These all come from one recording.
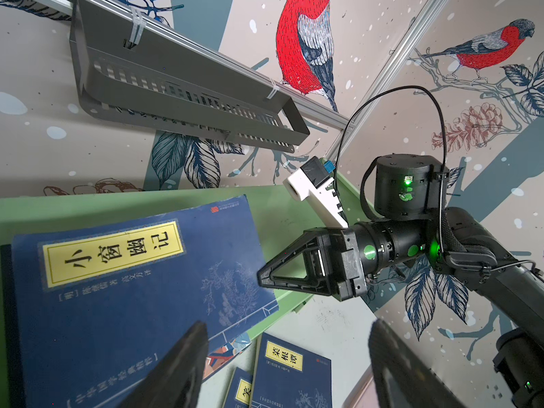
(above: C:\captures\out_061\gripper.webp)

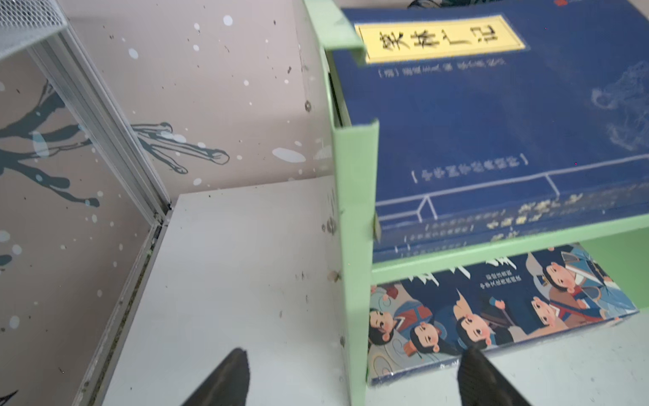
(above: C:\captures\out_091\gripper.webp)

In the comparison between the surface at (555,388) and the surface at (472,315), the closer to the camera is the surface at (472,315).
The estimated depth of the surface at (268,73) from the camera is 481 millimetres.
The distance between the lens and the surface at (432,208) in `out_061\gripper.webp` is 246 millimetres.
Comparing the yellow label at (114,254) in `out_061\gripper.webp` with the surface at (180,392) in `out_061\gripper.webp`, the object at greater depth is the yellow label at (114,254) in `out_061\gripper.webp`.
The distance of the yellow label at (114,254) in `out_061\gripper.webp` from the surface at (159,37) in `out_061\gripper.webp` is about 314 millimetres.
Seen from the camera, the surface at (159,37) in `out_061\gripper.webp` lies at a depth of 352 millimetres.
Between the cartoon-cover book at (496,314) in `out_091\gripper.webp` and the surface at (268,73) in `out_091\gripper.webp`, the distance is 450 millimetres.
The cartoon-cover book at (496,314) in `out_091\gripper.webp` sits 228 millimetres from the camera.
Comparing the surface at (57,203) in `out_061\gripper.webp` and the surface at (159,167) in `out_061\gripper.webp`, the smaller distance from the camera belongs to the surface at (57,203) in `out_061\gripper.webp`.
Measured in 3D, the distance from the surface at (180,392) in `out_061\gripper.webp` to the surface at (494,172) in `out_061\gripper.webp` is 821 millimetres.
